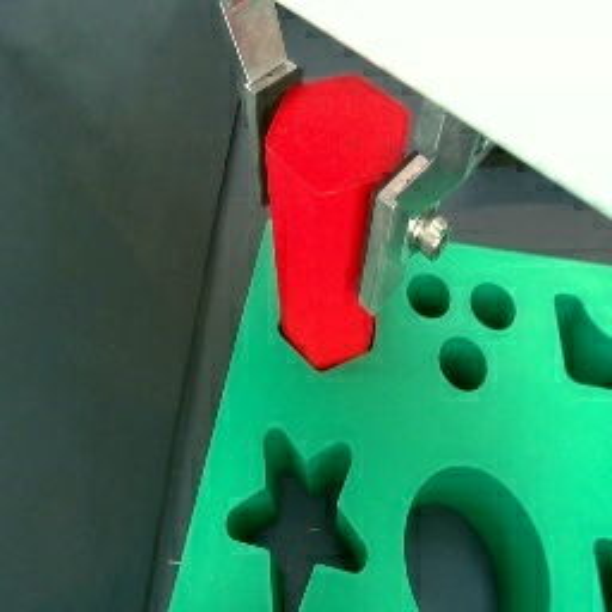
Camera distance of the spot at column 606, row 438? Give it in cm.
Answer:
It's 15.8 cm away.
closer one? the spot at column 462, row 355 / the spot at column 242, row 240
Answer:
The spot at column 462, row 355 sits closer.
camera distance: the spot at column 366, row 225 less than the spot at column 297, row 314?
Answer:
Yes
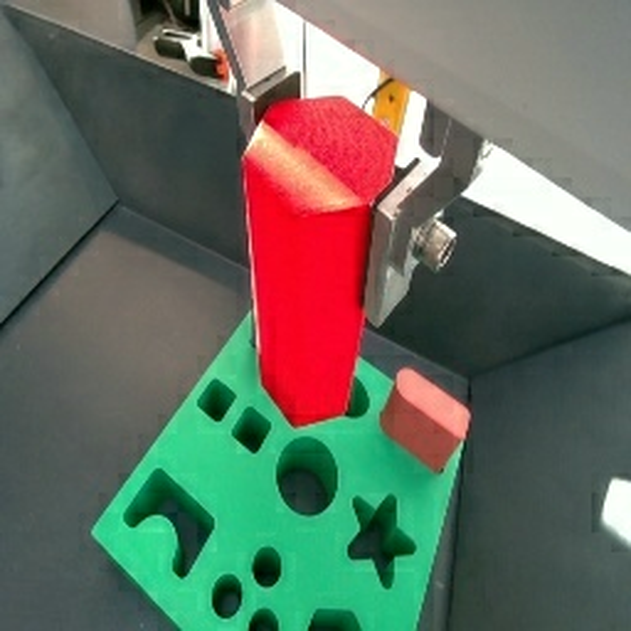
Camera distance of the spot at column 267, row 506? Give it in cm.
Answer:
It's 30.8 cm away.
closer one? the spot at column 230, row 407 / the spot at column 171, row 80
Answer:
The spot at column 230, row 407 sits closer.
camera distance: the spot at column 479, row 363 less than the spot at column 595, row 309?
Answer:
No
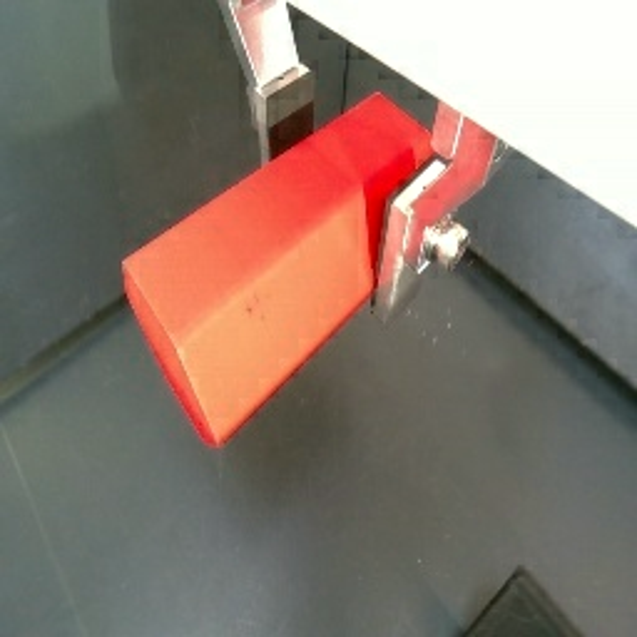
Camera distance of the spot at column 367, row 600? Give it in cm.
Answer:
It's 16.5 cm away.
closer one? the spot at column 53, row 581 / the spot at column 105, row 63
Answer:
The spot at column 53, row 581 sits closer.
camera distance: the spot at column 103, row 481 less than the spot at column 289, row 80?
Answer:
No
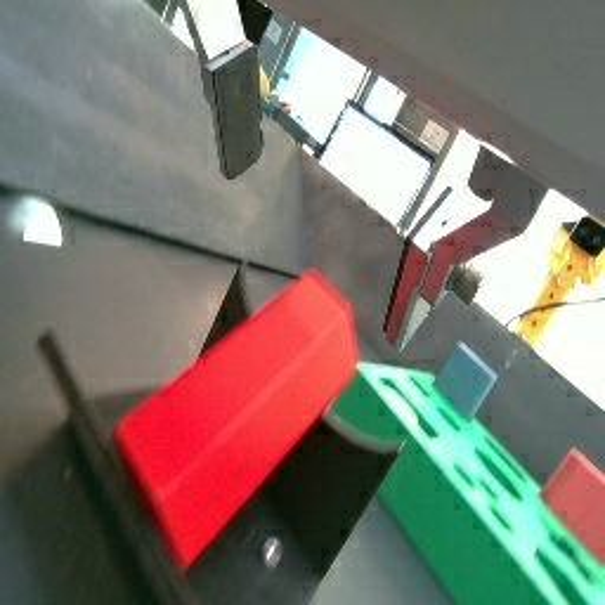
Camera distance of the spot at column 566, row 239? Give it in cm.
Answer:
It's 55.3 cm away.
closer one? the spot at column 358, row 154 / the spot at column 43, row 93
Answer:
The spot at column 43, row 93 sits closer.
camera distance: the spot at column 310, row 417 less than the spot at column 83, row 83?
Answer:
Yes
